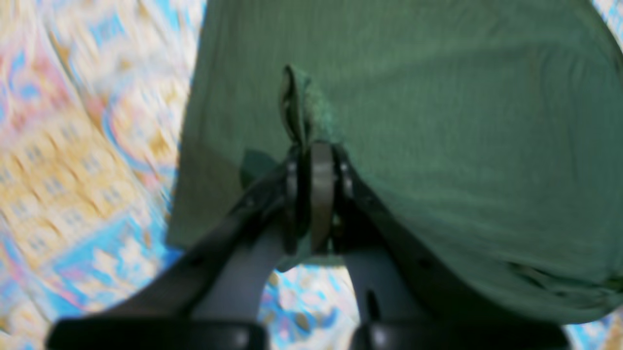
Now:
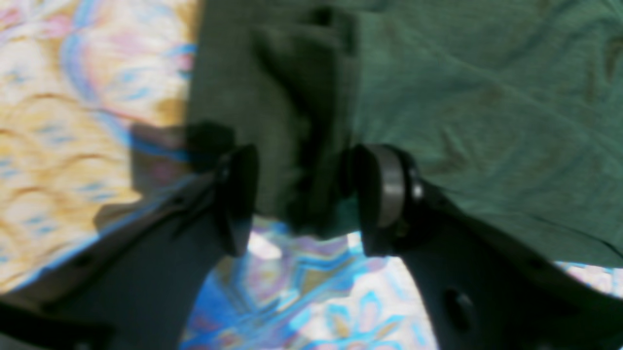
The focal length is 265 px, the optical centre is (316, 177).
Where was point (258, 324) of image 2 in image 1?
hidden
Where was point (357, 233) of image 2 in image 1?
hidden
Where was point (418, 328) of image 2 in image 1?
[340, 274]
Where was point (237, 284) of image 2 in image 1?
hidden
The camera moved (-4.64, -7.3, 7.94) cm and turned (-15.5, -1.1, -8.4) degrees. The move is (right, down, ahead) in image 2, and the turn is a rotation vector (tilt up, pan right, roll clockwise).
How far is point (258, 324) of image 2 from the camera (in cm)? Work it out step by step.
In image 1: hidden, so can't triangulate
Depth by eye ≈ 14.1 cm
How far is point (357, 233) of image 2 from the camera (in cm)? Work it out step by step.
In image 1: hidden, so can't triangulate
Depth by eye ≈ 14.9 cm
